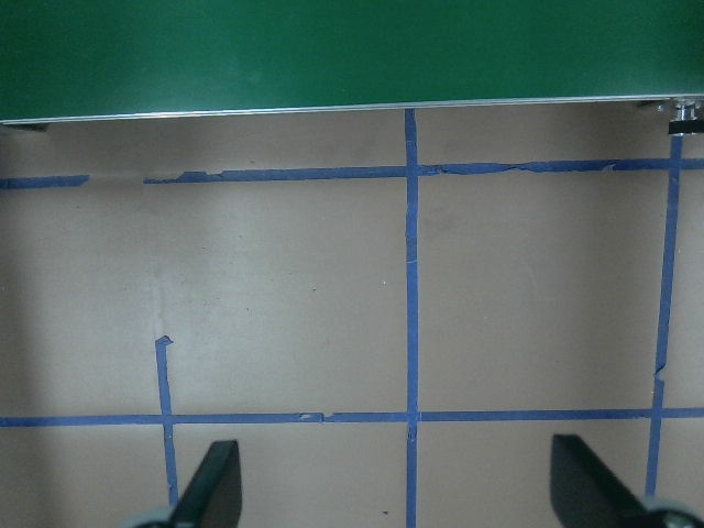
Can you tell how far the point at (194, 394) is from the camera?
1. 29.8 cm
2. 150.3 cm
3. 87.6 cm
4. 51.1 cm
4
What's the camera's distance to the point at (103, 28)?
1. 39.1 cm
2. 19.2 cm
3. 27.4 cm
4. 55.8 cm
1
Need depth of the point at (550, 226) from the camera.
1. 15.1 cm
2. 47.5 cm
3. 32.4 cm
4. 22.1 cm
2
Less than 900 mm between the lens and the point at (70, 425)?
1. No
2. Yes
2
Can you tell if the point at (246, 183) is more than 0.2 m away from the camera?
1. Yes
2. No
1
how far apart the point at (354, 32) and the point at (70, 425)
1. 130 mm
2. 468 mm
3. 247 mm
2
